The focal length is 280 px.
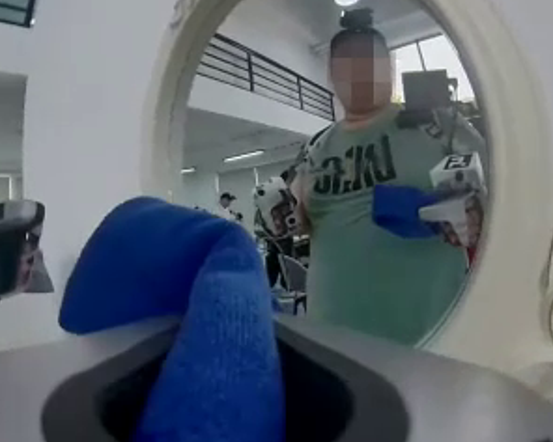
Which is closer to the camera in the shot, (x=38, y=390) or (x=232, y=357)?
(x=38, y=390)

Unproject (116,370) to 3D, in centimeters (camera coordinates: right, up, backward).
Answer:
(-4.1, -4.2, -6.6)

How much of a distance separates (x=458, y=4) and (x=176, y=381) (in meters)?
0.307

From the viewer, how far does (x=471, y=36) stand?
0.597 ft

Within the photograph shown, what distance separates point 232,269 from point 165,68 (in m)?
0.433

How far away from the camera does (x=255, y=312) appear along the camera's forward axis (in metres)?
0.091

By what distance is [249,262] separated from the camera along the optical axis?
0.105 meters

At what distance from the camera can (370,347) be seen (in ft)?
0.284

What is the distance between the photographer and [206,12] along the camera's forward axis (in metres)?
0.353

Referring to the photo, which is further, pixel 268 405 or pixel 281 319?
pixel 281 319

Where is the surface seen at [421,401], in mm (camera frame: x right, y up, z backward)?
(33, -42, -59)

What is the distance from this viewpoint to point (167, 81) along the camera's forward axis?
16.18 inches

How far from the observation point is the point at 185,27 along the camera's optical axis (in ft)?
1.199

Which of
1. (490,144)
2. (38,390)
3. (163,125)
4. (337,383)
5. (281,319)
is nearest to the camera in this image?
(38,390)

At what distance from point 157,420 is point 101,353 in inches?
0.99

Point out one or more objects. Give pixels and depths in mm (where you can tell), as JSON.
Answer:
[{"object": "mirror", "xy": [376, 183]}, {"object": "cloth", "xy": [187, 331], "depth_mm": 85}]

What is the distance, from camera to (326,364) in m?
0.078

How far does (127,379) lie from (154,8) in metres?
0.677
